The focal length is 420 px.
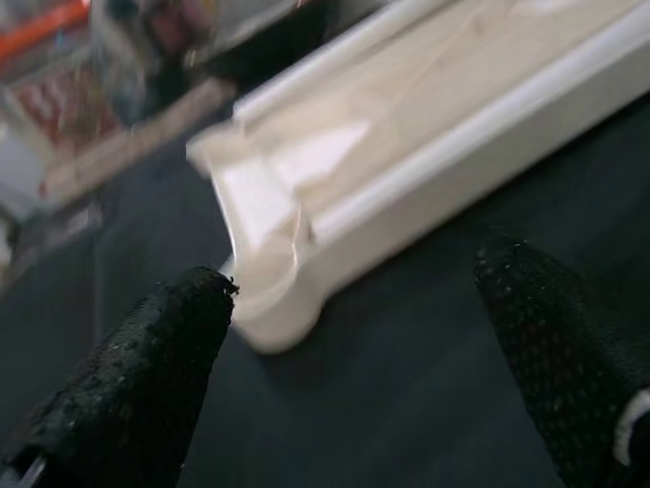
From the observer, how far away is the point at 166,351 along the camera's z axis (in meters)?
0.067

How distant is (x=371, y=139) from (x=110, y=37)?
3.216ft

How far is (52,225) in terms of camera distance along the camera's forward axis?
0.652m

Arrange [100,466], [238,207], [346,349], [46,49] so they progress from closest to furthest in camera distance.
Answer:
[100,466] → [346,349] → [238,207] → [46,49]

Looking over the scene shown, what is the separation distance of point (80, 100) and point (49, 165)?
0.181 metres

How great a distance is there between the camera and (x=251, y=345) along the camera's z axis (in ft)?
0.804

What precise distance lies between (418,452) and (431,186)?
142mm

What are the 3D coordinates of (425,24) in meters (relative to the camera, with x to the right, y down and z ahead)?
(0.117, -0.264, 0.495)

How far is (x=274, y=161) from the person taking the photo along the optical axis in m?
0.413

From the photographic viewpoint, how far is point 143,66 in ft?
3.333

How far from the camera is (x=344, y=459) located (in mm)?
171

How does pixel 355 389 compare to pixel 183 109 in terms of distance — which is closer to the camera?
pixel 355 389

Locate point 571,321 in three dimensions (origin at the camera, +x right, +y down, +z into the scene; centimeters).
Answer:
(3.9, 1.2, 6.5)

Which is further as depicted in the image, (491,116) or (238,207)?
(238,207)

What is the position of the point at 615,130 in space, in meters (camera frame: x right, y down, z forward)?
(0.176, -0.069, 0.250)

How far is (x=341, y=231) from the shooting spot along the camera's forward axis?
235mm

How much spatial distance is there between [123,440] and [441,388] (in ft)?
0.479

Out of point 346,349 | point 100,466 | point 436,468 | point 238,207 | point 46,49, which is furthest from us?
point 46,49

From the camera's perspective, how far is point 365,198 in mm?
249

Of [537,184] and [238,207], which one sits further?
[238,207]

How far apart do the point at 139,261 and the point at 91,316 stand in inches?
2.61

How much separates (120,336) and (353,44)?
0.490 meters

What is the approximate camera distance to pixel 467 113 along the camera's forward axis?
0.855 ft
